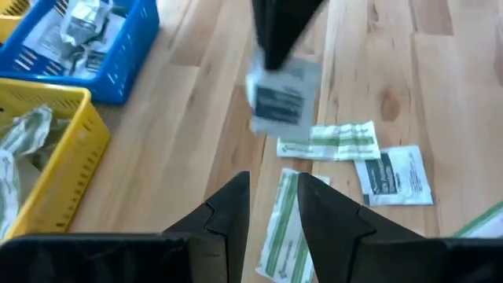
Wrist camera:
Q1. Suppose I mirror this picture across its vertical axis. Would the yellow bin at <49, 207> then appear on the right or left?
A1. right

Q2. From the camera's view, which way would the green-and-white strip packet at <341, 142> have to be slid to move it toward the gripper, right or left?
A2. left

